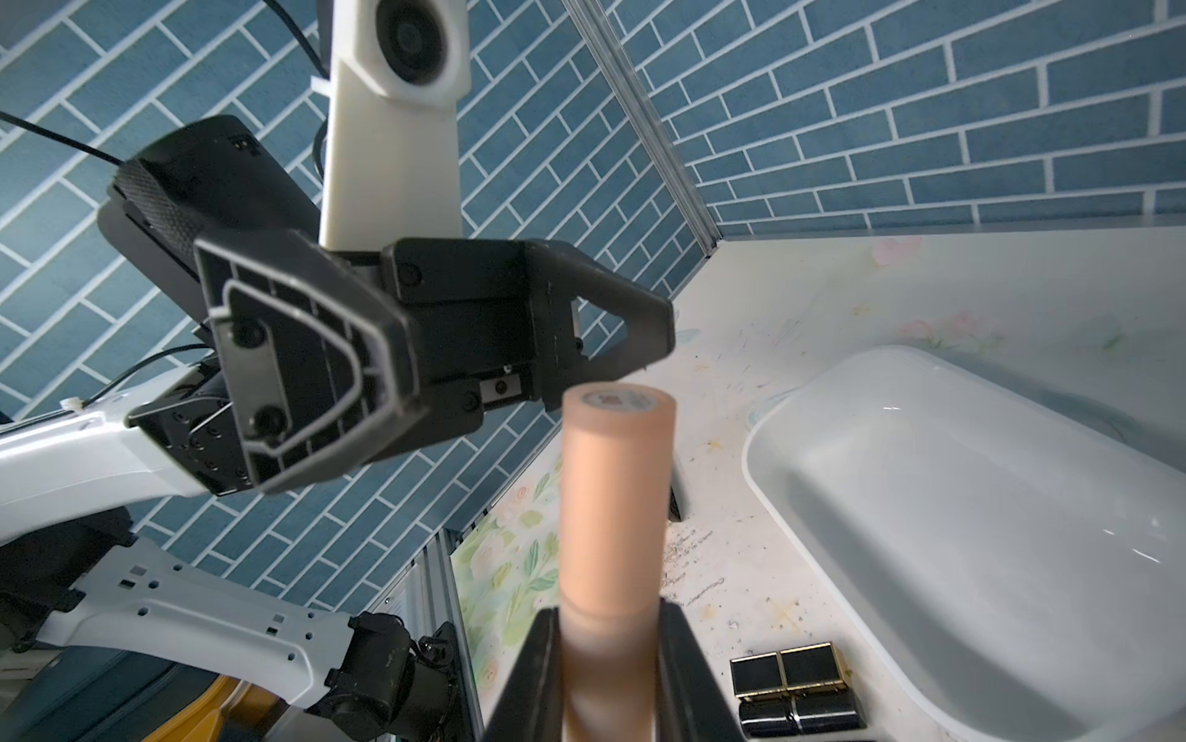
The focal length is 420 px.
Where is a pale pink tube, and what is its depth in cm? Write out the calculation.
Location: (595, 585)
Endpoints: (560, 561), (662, 564)
Size in pixels = √((662 − 560)² + (564 − 561)²) = 102 px
Real size ≈ 1.9 cm
Depth = focal length × real size / size in pixels = 420 × 1.9 / 102 = 7.8 cm
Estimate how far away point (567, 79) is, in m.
0.660
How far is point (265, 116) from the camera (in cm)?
51.0
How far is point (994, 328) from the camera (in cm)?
37.4
